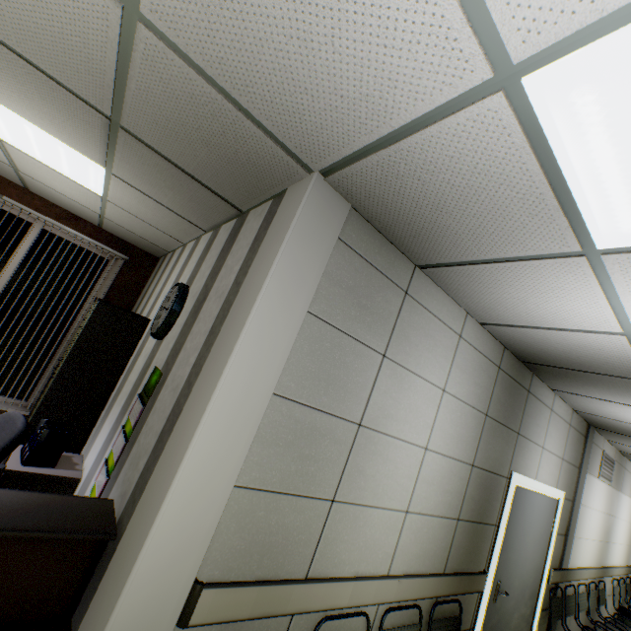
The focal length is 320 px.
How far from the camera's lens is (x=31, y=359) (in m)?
5.03

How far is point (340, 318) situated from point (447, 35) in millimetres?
1335

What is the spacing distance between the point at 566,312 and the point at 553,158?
1341 mm

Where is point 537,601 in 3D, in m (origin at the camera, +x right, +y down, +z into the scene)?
(2.86, 3.69, 4.06)

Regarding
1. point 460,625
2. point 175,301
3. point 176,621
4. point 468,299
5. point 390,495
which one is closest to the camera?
point 176,621

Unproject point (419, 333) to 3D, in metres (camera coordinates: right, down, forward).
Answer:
(0.79, 0.14, 2.39)

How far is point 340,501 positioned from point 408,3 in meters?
2.35

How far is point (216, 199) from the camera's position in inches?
100.0

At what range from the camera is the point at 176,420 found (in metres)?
1.76

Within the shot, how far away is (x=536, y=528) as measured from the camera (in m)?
3.93

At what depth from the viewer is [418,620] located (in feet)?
8.48

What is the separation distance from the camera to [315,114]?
4.48 ft

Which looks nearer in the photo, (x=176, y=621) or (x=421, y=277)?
(x=176, y=621)

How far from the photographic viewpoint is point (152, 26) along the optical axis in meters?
1.28

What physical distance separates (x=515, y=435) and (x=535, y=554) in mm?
1853

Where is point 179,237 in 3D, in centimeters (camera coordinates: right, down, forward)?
(-170, -99, 396)

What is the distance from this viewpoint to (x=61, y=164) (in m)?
3.15

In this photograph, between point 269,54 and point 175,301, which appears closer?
point 269,54

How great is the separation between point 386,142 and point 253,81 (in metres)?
0.62

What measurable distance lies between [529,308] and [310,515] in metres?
2.01

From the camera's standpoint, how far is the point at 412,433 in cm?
240

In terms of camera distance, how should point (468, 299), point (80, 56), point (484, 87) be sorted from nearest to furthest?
point (484, 87) < point (80, 56) < point (468, 299)

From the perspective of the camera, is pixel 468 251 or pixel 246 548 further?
pixel 468 251
